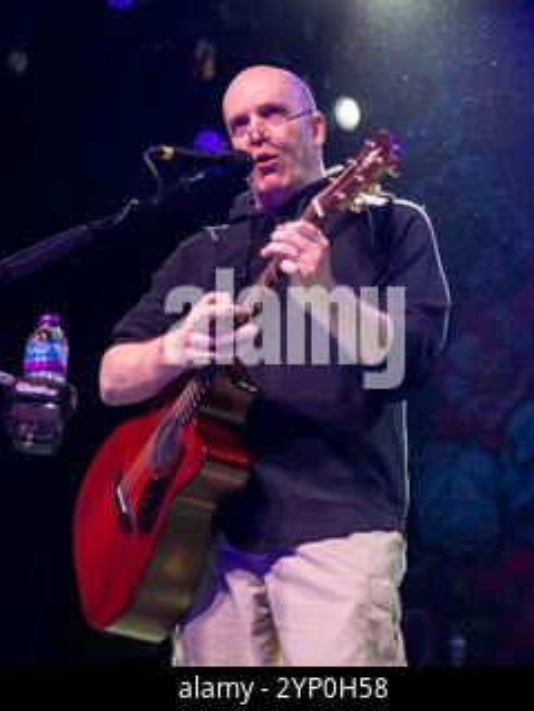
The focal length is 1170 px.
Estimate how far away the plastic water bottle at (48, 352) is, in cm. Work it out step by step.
Edges: (46, 313), (46, 379)
True span across the view: about 26.7 cm
Apparent span = 379 - 313 = 66 px
Distance = focal length * true span / apparent span = 1170 * 26.7 / 66 = 473.3 cm
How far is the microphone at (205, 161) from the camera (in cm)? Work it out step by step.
Edges: (146, 156), (252, 164)
True span across the view: about 26.7 cm
Apparent span = sqrt((252 - 146)^2 + (164 - 156)^2) = 106 px
Distance = focal length * true span / apparent span = 1170 * 26.7 / 106 = 294.7 cm
